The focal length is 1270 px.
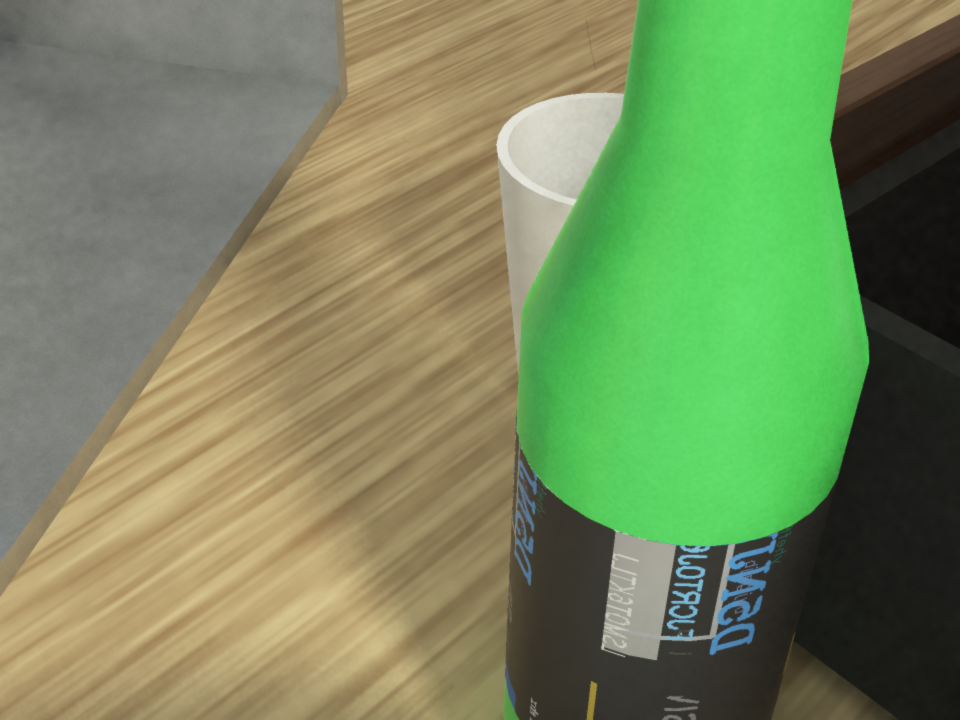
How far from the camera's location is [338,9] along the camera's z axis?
539 millimetres

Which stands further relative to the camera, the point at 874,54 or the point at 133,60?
the point at 874,54

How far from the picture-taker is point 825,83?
0.18 m

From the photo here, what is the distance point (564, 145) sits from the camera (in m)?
0.39

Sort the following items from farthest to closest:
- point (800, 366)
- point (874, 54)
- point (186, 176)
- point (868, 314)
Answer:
point (874, 54), point (186, 176), point (868, 314), point (800, 366)

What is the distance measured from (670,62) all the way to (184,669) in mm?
221

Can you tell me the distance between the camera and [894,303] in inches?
13.52

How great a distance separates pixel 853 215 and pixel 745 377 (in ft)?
0.40

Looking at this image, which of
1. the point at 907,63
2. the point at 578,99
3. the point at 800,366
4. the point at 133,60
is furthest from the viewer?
the point at 133,60

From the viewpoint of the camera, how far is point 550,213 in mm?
339

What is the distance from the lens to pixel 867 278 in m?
0.32

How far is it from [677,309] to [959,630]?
137mm

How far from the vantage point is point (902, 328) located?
264 millimetres

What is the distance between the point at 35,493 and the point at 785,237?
0.833ft

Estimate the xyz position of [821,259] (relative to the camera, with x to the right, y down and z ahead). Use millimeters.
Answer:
(52, -15, 193)

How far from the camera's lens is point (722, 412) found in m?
0.20

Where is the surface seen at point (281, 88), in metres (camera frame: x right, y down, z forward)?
(-0.087, -0.119, 0.555)

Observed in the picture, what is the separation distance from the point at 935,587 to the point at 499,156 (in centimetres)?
16.0

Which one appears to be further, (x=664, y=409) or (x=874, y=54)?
(x=874, y=54)

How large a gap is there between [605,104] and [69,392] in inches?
7.44

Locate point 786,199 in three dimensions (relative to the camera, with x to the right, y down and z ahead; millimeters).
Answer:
(45, -24, 186)

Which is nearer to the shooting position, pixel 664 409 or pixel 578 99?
pixel 664 409

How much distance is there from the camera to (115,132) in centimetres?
52.3
